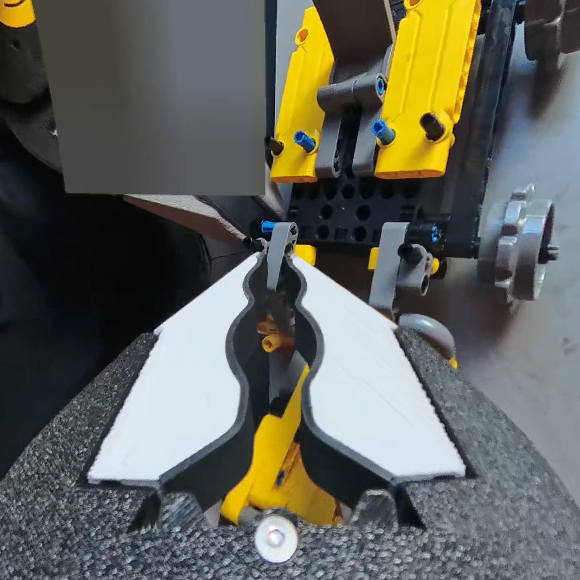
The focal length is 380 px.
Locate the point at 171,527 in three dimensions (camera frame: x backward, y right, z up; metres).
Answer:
(-0.055, -0.018, -0.035)

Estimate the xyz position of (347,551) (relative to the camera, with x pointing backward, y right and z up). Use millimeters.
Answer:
(-50, 7, -35)

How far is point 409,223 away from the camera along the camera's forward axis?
12.6 centimetres

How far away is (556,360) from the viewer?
0.130 meters

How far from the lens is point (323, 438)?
70 mm

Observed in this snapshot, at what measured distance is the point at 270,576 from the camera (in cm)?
4.8

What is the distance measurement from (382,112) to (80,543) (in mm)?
140

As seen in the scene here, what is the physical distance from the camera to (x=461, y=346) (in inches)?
5.70

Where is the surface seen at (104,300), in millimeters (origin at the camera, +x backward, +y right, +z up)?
(-274, -138, -8)

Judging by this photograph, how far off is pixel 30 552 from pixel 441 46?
6.25 inches

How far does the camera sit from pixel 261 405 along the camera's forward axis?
0.185 m

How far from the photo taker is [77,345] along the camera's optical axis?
26.0 centimetres

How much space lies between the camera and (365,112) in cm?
13.6

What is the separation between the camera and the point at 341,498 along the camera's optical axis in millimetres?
73
